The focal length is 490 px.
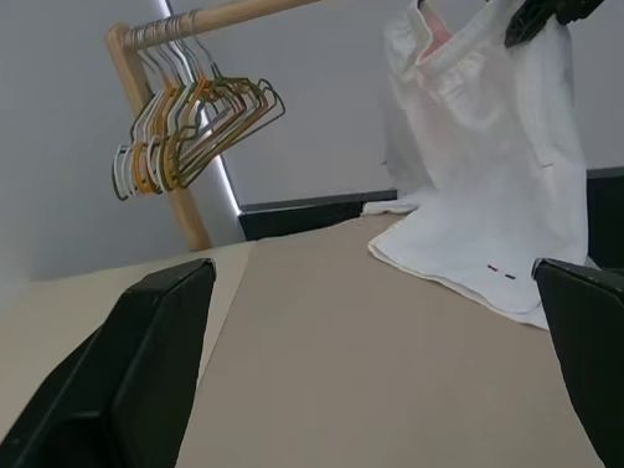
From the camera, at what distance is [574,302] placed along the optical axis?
88mm

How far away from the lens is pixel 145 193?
626 mm

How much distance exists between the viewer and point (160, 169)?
0.611 meters

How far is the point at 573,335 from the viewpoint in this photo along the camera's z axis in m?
0.089

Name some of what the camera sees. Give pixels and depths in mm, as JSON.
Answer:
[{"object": "shorts", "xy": [478, 149], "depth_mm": 554}]

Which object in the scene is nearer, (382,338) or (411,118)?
(382,338)

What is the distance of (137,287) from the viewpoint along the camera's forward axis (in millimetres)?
80

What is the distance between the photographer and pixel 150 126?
663 millimetres

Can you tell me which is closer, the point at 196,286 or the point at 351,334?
the point at 196,286

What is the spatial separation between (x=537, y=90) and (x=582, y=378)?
0.434 meters

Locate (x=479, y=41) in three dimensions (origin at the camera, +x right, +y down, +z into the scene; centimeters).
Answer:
(17.4, -20.0, 50.6)

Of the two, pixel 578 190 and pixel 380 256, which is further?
pixel 380 256

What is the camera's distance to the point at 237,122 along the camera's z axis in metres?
0.744

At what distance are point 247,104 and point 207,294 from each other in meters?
0.726

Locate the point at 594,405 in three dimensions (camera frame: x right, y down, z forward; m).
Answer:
(0.049, 0.030, 0.081)

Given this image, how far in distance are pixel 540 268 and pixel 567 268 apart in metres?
0.014

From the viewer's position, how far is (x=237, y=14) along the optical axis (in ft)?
2.176

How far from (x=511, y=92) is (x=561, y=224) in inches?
5.59
